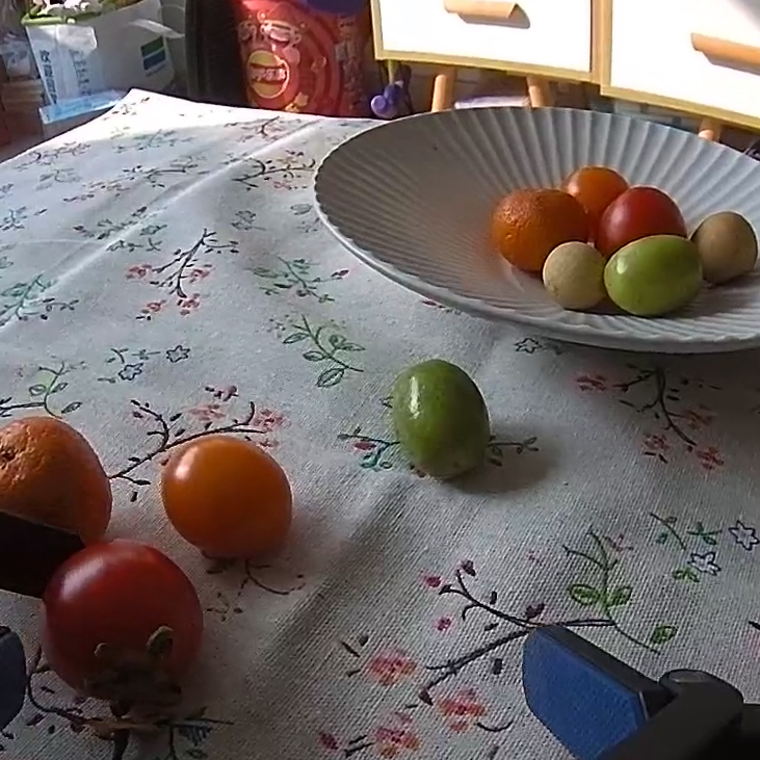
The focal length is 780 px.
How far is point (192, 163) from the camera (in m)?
0.433
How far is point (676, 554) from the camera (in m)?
0.175
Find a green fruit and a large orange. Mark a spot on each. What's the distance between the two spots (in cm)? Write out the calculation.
Green fruit: pixel (438, 404), depth ≈ 20.3 cm
Large orange: pixel (40, 470), depth ≈ 18.7 cm
Difference across the image ≈ 10.3 cm
Depth difference = 20.3 − 18.7 = 1.6 cm
Total distance = √(difference across the image² + depth difference²) = √(10.3² + 1.6²) = 10.4 cm
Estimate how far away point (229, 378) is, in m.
0.264
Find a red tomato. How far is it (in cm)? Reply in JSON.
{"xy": [640, 212], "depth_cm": 24.6}
